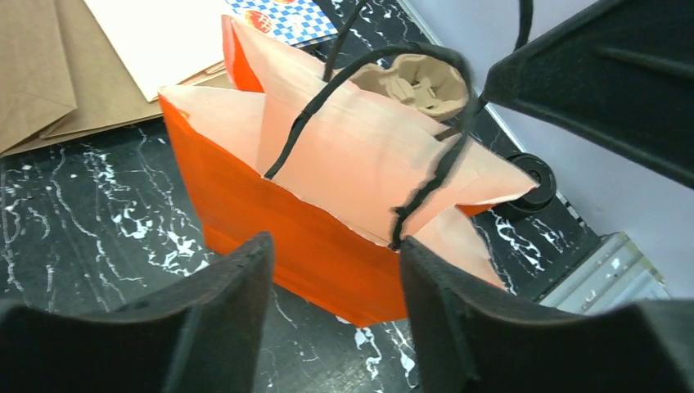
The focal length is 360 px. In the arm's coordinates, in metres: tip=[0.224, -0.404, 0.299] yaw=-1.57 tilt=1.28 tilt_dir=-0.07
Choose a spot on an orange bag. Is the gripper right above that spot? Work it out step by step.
Orange bag: pixel (355, 167)
Spot straight below the gripper: (280, 309)
Offset right in the image ≈ 0.012 m
Offset up in the image ≈ 0.042 m
Image right, in the arm's axes = (cos(yaw), sin(yaw)) = (cos(-1.57), sin(-1.57)) = (0.001, -1.000)
Image up, in the arm's axes = (-sin(yaw), cos(yaw)) = (1.000, 0.001)
Move = offset right · image right + offset up · image up = 0.012 · (0.001, -1.000) + 0.042 · (1.000, 0.001) = (0.042, -0.012) m
New position = tip + move = (0.224, -0.404) + (0.042, -0.012) = (0.266, -0.416) m
Length of the move = √(0.042² + (-0.012)²) = 0.044 m
Lined up (within 0.02 m)? 0.044 ≥ 0.02, so no
